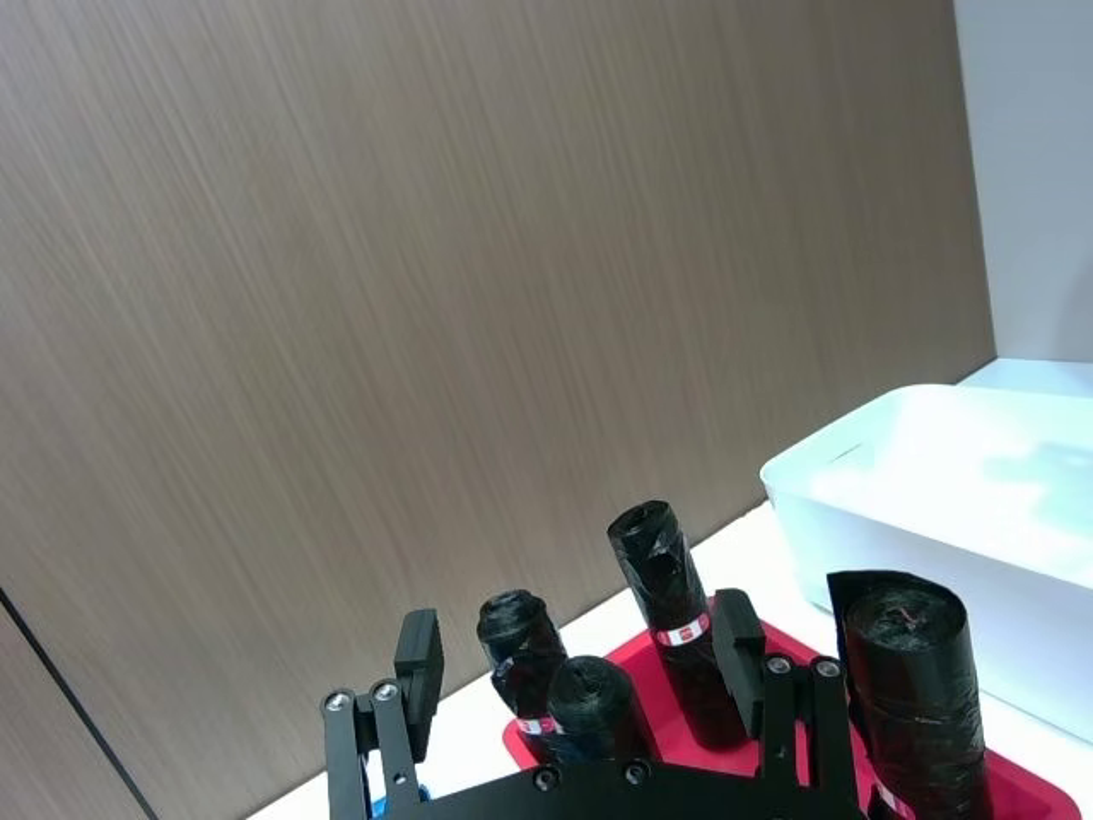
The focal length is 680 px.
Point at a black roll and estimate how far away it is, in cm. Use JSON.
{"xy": [646, 537], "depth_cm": 39.6}
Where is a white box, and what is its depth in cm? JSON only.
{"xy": [958, 487], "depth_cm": 56.9}
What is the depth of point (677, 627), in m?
0.405
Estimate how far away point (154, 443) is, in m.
0.455
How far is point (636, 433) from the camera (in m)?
0.623
